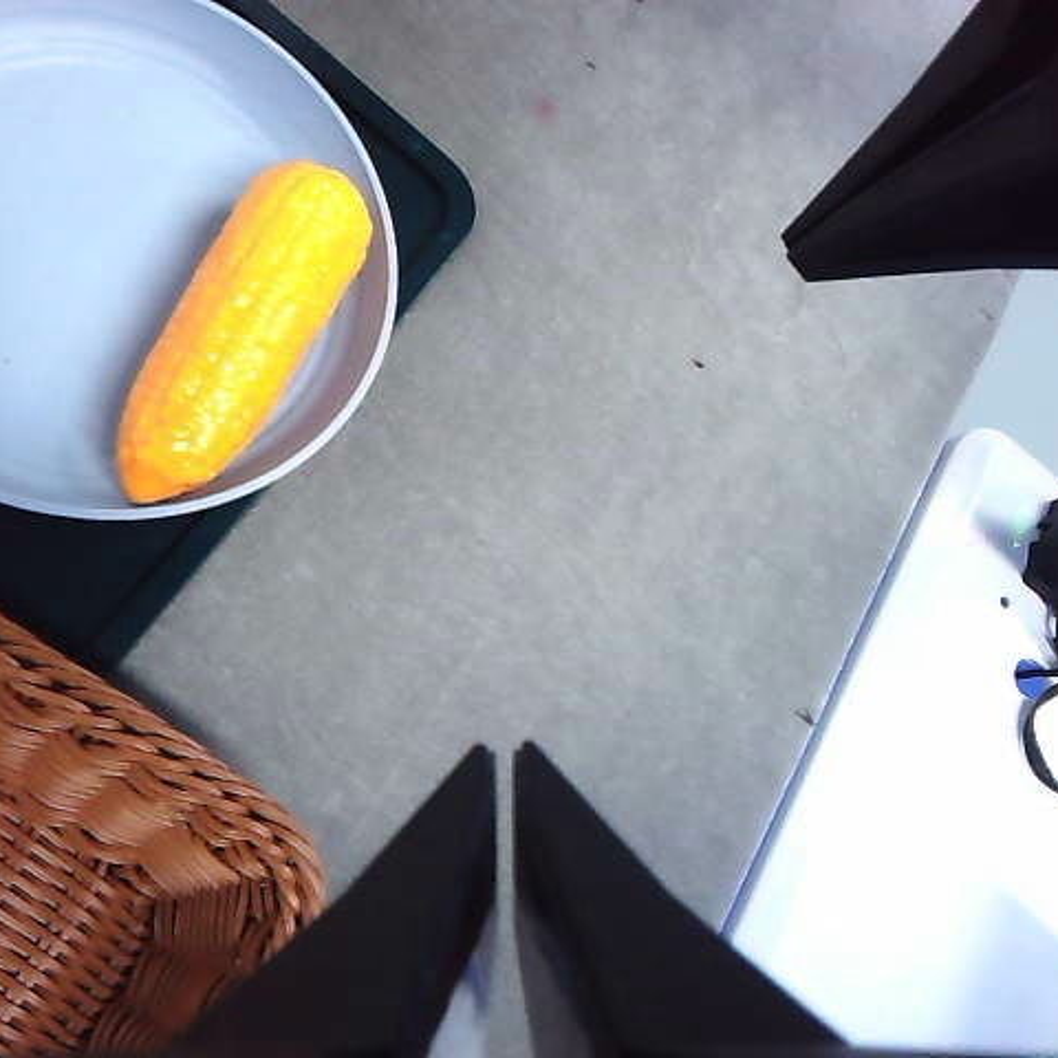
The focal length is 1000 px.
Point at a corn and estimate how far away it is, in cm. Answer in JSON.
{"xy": [265, 287], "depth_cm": 34.4}
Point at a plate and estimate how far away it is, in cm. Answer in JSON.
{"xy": [16, 170], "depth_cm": 36.3}
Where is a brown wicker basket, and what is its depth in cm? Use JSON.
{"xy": [27, 871], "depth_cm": 30.9}
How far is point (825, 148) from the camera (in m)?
0.52
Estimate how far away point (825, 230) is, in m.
0.18
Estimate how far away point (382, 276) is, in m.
0.37
